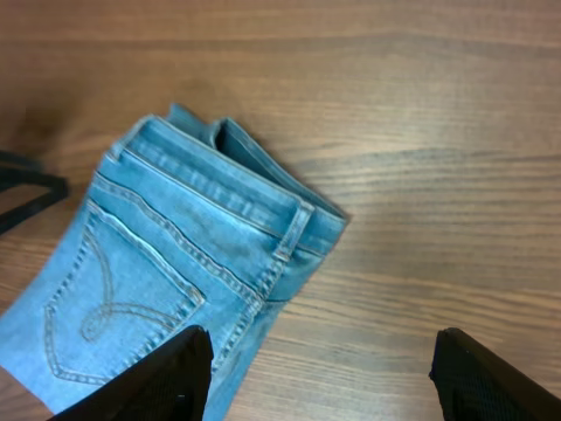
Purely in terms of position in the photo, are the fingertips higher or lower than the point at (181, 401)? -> Higher.
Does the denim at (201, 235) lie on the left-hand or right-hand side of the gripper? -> Left.
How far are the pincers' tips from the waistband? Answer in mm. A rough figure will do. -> 260 millimeters.
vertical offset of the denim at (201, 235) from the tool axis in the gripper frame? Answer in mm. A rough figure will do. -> Down by 98 millimeters.
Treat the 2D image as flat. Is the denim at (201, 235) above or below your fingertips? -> Above.
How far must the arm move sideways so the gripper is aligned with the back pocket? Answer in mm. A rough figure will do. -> Left by 198 millimeters.
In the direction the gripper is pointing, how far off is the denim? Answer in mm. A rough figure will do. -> 237 millimeters.
